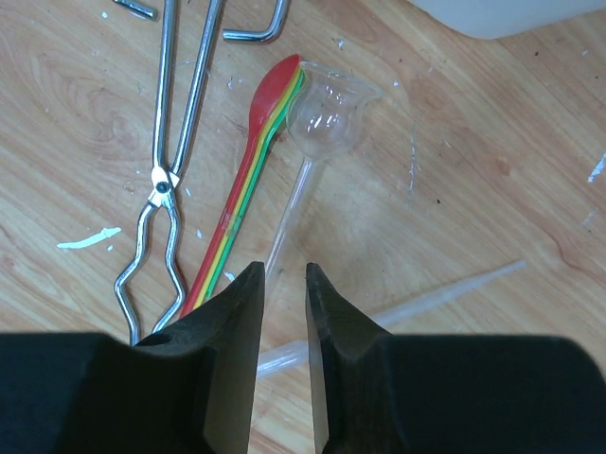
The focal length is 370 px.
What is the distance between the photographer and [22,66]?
16.1 cm

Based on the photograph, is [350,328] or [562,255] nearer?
[350,328]

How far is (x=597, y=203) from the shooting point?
0.175 m

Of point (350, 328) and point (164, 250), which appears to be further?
point (164, 250)

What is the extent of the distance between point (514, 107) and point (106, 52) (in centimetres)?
18.2

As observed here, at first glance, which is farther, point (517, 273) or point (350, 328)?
point (517, 273)

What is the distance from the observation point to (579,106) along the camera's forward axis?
6.44 inches

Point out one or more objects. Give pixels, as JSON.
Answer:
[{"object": "clear pipette", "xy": [445, 291]}, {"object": "glass funnel", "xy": [327, 109]}]

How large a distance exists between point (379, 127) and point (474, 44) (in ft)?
0.173

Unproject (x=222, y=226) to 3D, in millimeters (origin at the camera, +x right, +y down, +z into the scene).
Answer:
(-37, 1, 177)

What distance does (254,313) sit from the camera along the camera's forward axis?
0.128m

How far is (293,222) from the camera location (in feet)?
0.585

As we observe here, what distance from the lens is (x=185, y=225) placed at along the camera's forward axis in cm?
17.9

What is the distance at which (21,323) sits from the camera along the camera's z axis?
19.3 centimetres

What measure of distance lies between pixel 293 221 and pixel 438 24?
0.107 m

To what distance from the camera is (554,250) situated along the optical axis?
0.181 meters

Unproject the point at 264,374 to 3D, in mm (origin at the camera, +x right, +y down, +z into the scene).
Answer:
(-19, 82, 200)

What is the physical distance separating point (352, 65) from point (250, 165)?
2.48 inches
